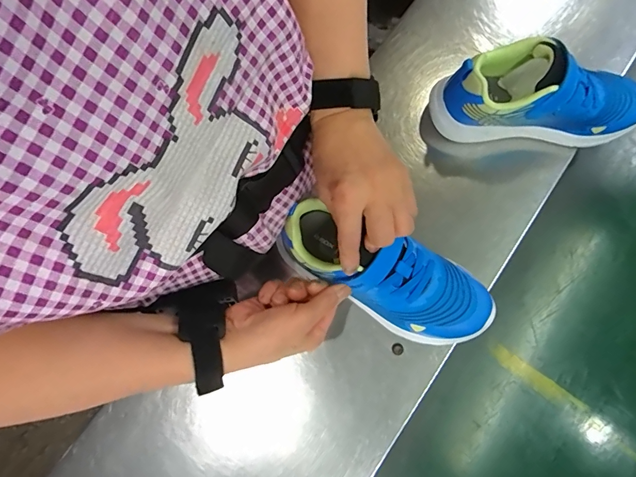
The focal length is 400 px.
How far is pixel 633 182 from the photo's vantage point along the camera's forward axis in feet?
1.539

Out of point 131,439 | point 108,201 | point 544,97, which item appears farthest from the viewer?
point 131,439

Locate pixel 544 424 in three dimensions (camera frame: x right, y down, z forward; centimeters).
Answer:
(24.1, 19.7, 41.3)

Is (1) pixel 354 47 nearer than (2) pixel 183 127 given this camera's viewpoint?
No

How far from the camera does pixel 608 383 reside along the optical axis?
0.423 m

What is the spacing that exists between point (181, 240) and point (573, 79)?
0.386 meters

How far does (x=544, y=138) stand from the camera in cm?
44.6

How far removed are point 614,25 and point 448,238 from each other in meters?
0.347

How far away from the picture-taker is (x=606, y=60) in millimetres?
485

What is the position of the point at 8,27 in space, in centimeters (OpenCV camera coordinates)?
(-10.7, -7.3, 14.4)

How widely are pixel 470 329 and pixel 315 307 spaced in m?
0.156

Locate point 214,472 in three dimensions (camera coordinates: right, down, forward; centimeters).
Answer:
(-10.3, 23.6, 40.9)

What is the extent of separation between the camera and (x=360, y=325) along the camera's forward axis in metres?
0.430

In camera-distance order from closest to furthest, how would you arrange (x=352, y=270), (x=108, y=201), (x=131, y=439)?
1. (x=108, y=201)
2. (x=352, y=270)
3. (x=131, y=439)

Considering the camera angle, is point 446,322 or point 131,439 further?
point 131,439

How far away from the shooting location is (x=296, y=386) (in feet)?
1.397

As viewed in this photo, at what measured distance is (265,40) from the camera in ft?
0.766

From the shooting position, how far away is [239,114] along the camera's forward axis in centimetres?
24.7

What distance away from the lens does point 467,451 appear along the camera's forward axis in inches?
16.33

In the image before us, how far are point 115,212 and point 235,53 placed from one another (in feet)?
0.349

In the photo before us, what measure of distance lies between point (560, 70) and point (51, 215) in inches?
16.46

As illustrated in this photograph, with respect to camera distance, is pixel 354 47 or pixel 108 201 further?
pixel 354 47

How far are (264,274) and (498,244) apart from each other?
26.8cm
